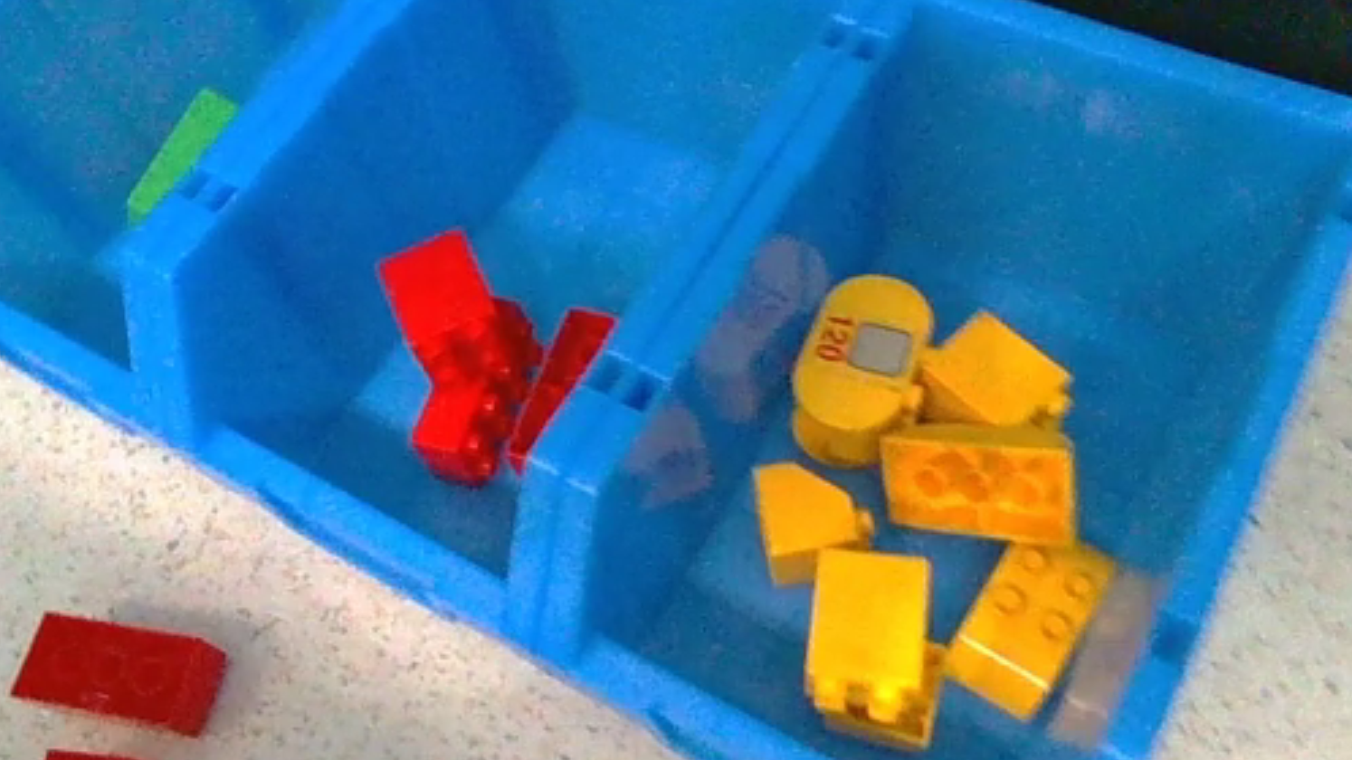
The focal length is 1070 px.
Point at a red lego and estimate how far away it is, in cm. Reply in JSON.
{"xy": [153, 679], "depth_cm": 36.2}
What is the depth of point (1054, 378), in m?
0.356
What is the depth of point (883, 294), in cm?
37.6
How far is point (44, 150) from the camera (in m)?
0.426
